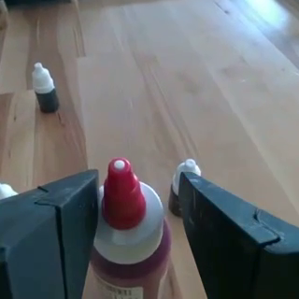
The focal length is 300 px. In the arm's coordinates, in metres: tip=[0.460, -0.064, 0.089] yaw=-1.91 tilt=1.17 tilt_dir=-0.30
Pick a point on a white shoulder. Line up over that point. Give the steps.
White shoulder: pixel (157, 229)
Where the gripper would land: (143, 183)
Gap right in the picture: about 0.003 m
Gap up in the picture: about -0.016 m
Picture right, in the arm's axes = (cos(yaw), sin(yaw)) = (cos(-1.91), sin(-1.91)) = (-0.333, -0.943)
Picture up, in the arm's axes = (-sin(yaw), cos(yaw)) = (0.943, -0.333)
Move = gap right * picture right + gap up * picture up = 0.003 * (-0.333, -0.943) + (-0.016) * (0.943, -0.333) = (-0.016, 0.002) m
Target = tip + move = (0.460, -0.064) + (-0.016, 0.002) = (0.444, -0.062) m
Distance to move = sqrt((-0.016)^2 + 0.002^2) = 0.016 m
Lined up before moving (within 0.02 m)? 0.016 < 0.02, so yes
